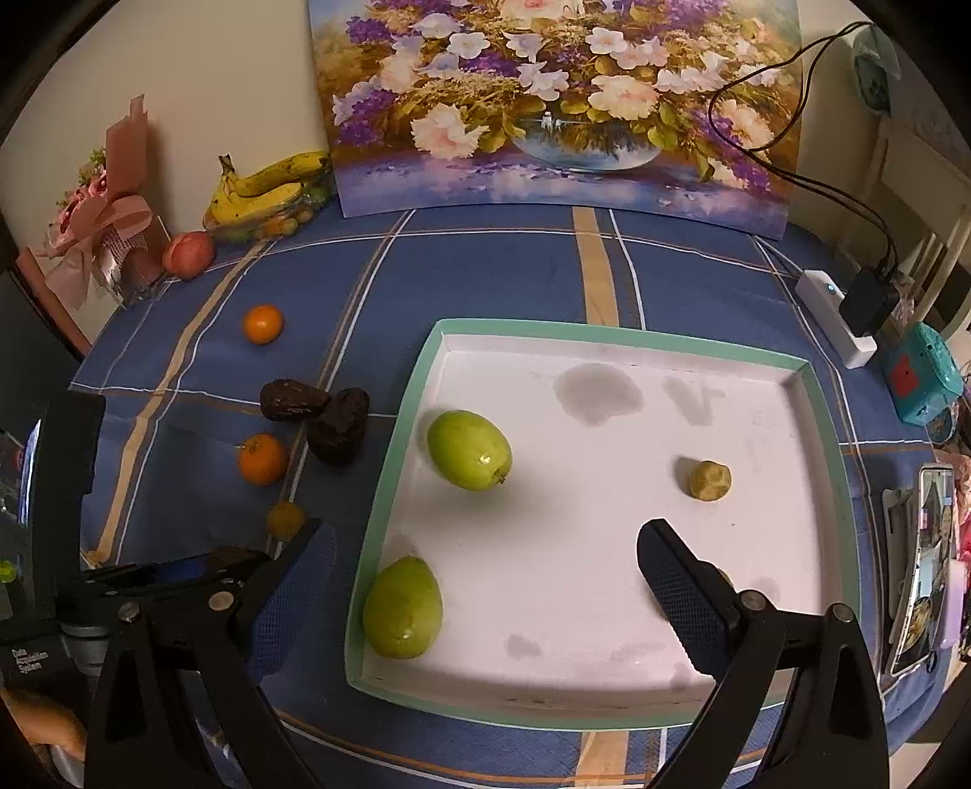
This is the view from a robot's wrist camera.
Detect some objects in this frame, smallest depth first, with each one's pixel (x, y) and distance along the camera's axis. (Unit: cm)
green jujube fruit: [403, 609]; 14.9 cm
white tray: [551, 620]; 16.9 cm
small brown fruit: [709, 480]; 17.8 cm
green jujube fruit: [468, 450]; 18.7 cm
small orange fruit: [285, 519]; 19.3 cm
small orange fruit: [263, 459]; 20.9 cm
dried red date: [335, 436]; 21.0 cm
dried red date: [284, 399]; 23.3 cm
small orange fruit: [264, 323]; 28.4 cm
yellow banana: [300, 167]; 36.0 cm
red apple: [187, 255]; 37.7 cm
yellow banana: [226, 206]; 37.8 cm

